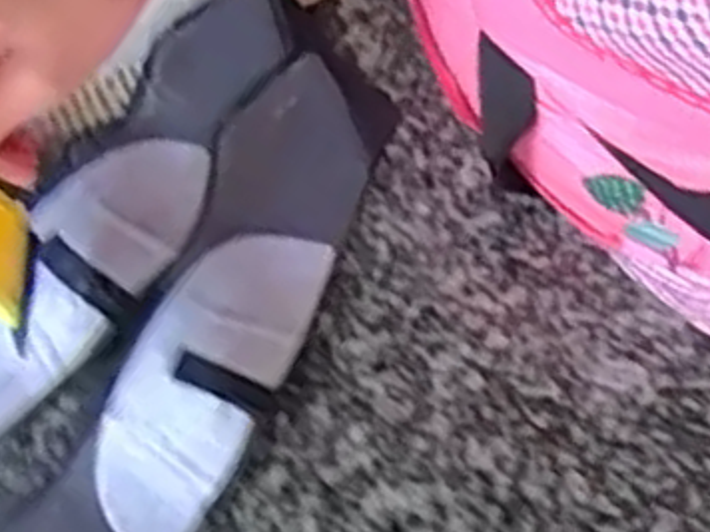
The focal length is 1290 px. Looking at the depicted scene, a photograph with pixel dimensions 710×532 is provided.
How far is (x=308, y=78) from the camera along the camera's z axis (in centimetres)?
60.3

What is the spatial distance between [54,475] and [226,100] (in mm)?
186

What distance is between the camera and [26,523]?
1.904 ft

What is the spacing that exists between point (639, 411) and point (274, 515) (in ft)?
0.555

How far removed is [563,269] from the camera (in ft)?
1.949

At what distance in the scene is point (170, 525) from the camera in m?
0.569

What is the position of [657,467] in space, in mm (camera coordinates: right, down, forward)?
(135, 90, 574)

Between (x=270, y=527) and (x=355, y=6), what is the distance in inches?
9.69

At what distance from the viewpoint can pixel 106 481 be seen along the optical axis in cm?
57.4

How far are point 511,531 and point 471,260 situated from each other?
123 millimetres

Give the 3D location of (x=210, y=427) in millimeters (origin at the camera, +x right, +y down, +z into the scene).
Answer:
(-61, 68, 558)

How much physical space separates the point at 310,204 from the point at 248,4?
0.334 feet

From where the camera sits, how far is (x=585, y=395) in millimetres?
582

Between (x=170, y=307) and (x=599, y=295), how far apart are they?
0.194 meters

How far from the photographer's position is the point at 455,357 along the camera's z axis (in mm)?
589

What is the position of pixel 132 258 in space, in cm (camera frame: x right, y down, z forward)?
(-9.8, -0.4, 58.3)

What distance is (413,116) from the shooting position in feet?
2.012

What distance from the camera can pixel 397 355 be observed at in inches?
23.30
